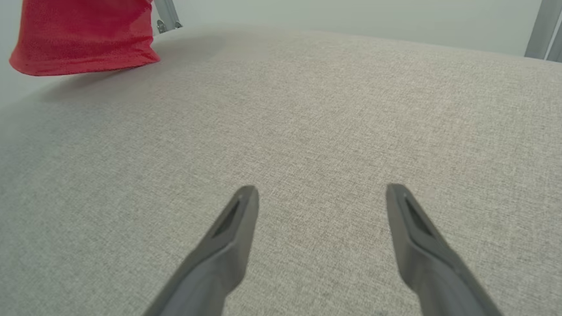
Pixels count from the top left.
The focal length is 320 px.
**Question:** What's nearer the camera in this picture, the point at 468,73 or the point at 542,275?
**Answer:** point at 542,275

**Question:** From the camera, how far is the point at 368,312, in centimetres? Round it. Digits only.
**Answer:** 15

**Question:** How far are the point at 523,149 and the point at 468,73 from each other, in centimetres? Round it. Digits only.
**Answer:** 12

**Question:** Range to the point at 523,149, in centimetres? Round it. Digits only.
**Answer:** 20

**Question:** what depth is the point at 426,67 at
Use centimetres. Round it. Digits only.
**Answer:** 32

